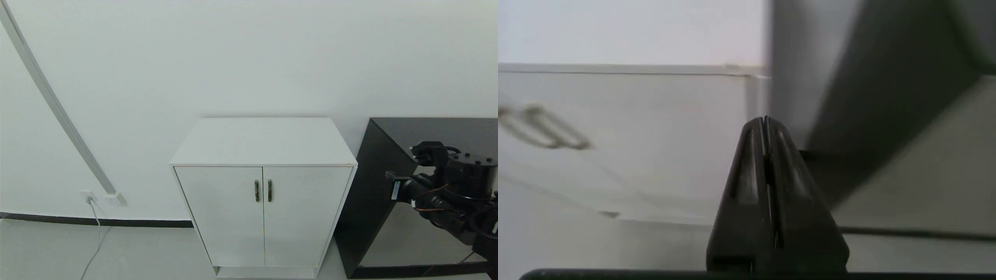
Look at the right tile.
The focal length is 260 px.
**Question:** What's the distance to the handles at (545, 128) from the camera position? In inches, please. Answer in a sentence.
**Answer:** Seen from the camera, the handles at (545, 128) lies at a depth of 14.3 inches.

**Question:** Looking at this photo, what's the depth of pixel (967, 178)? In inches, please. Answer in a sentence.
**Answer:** In this image, the depth of pixel (967, 178) is roughly 17.8 inches.

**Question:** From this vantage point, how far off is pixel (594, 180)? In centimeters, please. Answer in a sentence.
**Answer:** The camera sees pixel (594, 180) at a depth of 57.1 centimeters.

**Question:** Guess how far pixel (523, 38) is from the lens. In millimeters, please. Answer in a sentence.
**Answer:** From the viewpoint of this photo, pixel (523, 38) is 267 millimeters away.

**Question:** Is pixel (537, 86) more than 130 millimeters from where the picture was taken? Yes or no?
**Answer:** yes

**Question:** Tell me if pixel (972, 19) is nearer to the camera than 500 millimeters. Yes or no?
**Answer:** yes

